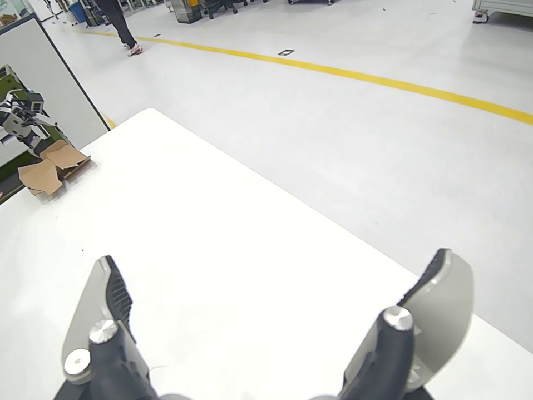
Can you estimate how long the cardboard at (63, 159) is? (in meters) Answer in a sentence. It measures roughly 0.140 meters.
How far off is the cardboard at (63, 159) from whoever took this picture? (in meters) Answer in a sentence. I'd estimate 0.604 meters.
